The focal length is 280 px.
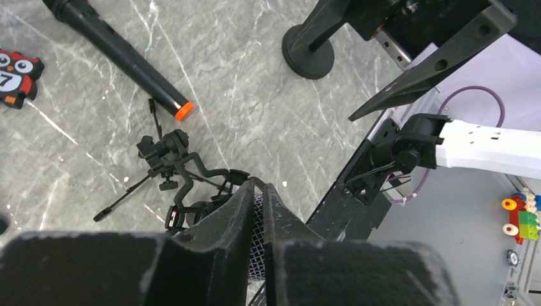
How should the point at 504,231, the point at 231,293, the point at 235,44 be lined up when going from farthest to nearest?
the point at 504,231, the point at 235,44, the point at 231,293

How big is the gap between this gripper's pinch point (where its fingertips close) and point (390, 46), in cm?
22.0

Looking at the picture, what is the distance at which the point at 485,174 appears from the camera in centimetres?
70.3

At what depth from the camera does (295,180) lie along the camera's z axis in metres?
0.484

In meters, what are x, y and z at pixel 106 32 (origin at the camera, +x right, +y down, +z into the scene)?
(-0.226, -0.169, 0.376)

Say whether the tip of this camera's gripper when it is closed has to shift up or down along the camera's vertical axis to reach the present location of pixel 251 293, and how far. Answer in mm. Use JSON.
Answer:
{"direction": "down", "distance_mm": 193}

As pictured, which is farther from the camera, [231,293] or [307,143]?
[307,143]

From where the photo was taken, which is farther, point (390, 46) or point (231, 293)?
point (390, 46)

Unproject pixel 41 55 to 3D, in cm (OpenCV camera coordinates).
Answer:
(-31.1, -13.5, 37.0)

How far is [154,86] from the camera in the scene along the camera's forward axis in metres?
0.393

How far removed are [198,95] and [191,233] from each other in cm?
39.7

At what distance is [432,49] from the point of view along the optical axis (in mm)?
253

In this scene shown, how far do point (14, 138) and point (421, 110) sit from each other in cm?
75.4

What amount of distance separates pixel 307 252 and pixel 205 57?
1.576 ft

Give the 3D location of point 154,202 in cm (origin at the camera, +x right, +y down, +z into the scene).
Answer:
(-16.4, 6.7, 38.9)

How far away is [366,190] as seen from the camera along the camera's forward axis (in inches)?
20.73

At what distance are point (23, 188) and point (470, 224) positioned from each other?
84.1cm

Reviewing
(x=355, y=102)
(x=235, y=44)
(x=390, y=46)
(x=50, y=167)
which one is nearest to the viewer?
(x=390, y=46)

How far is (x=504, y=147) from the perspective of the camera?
14.44 inches

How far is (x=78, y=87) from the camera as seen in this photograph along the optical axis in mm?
380

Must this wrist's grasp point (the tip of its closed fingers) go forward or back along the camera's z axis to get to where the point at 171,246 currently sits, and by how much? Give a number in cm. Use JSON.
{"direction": "back", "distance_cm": 11.0}

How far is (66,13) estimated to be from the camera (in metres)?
0.361

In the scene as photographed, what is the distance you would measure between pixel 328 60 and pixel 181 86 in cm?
29.3

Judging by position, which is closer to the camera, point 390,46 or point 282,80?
point 390,46

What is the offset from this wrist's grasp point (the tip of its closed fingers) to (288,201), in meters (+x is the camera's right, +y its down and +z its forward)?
(0.037, 0.062, 0.321)

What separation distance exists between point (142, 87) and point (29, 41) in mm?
154

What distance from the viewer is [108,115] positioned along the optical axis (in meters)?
0.388
